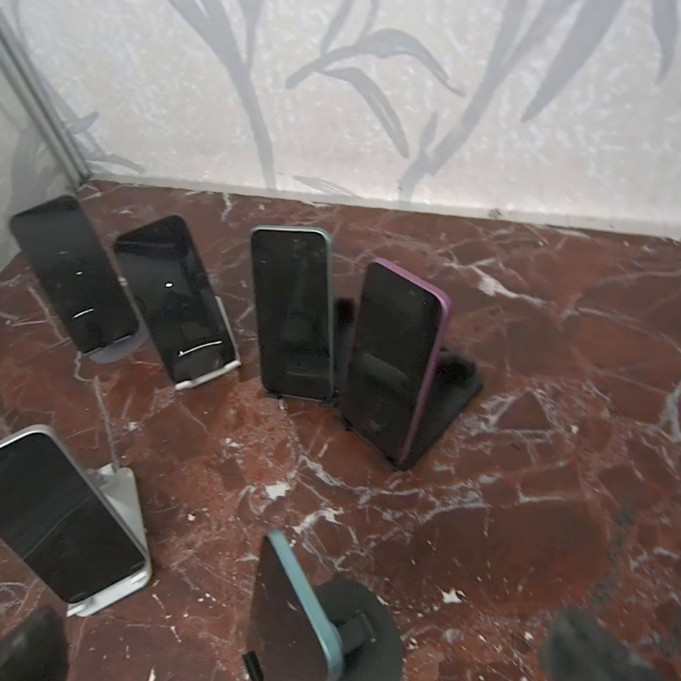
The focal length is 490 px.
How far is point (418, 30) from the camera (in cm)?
50.1
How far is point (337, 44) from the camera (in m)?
0.55
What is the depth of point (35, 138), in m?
0.81
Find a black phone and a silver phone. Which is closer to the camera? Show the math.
Black phone: pixel (157, 254), depth ≈ 44.8 cm
Silver phone: pixel (38, 500), depth ≈ 33.4 cm
Comparison: 33.4 < 44.8
Closer to the camera: silver phone
